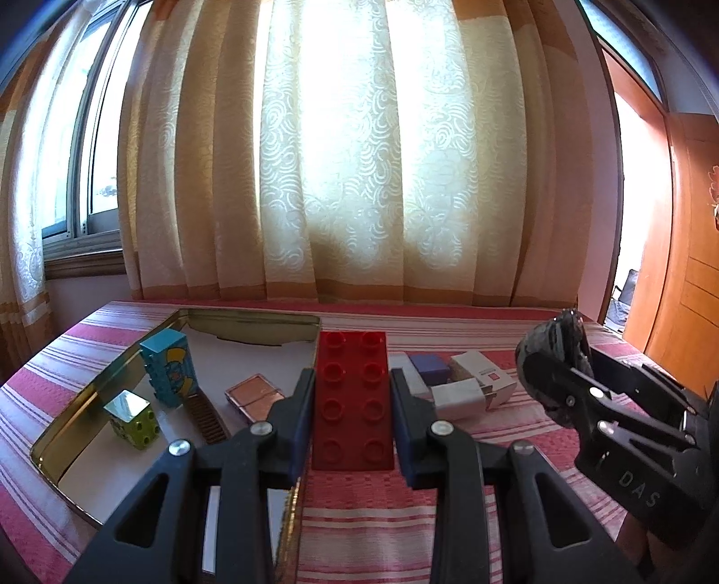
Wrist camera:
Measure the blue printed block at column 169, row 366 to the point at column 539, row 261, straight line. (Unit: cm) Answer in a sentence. I'd say 66.2 centimetres.
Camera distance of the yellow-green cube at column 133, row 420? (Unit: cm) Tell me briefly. About 14.4 centimetres.
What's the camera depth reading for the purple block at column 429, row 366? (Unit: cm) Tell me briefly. Approximately 28.7 centimetres.
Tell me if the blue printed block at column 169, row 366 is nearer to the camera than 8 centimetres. no
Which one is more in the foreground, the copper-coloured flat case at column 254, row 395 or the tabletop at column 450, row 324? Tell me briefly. Looks like the copper-coloured flat case.
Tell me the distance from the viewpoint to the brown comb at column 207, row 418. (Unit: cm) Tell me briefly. 18.7 centimetres or so.
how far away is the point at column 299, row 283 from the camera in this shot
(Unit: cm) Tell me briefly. Somewhere near 48.0 centimetres.
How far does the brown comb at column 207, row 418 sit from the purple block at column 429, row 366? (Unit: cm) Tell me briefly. About 22.7 centimetres.
